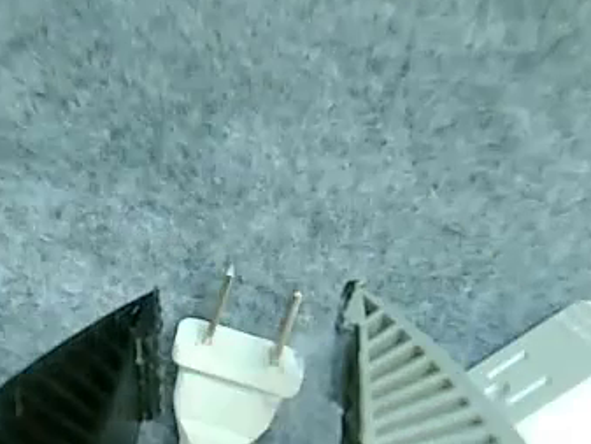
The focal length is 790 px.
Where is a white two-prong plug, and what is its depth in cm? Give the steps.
Pixel: (234, 379)
Edge pixels: (174, 396), (281, 401)
Apparent span = sqrt((281 - 174)**2 + (401 - 396)**2) = 107 px
Actual span ~ 1.9 cm
Depth = focal length * actual span / apparent span = 790 * 1.9 / 107 = 14.0 cm
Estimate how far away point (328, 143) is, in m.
0.143
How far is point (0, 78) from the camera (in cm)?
14.8
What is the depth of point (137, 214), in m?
0.148
